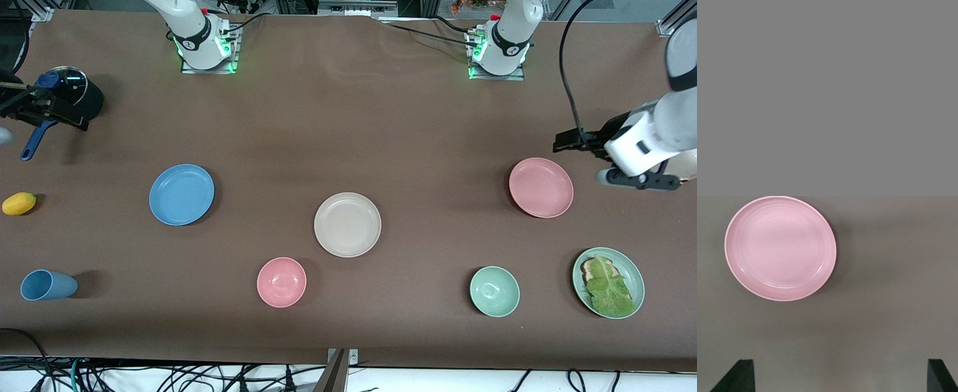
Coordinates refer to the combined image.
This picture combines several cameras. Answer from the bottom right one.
gap between jaw tips and the pink plate at <781, 248>? Use a full sentence.
Answer:
The pink plate at <781, 248> is located 41.5 centimetres from the end effector's fingertips.
